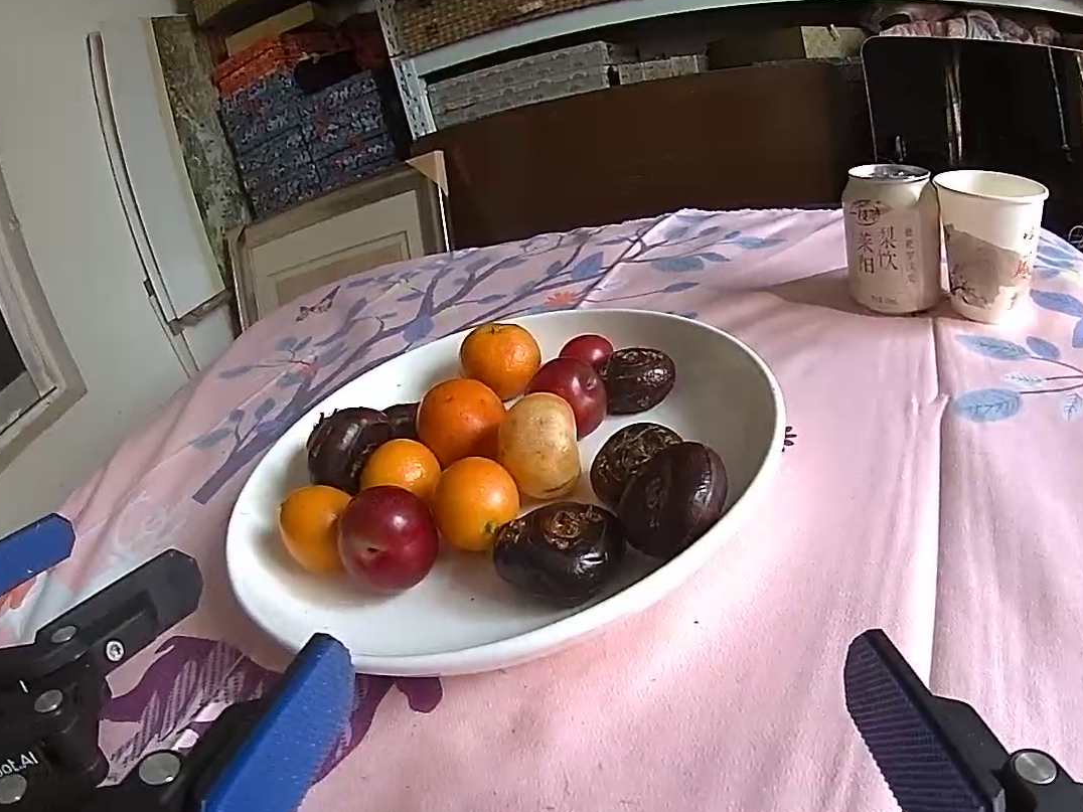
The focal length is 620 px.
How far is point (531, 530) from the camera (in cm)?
21.3
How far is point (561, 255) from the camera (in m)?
0.558
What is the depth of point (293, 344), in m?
0.562
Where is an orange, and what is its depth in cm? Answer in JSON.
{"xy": [476, 498], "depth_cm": 22.7}
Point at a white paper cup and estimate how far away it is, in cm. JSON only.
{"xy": [990, 212], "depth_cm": 27.4}
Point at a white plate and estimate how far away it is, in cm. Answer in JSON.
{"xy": [459, 621], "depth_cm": 21.6}
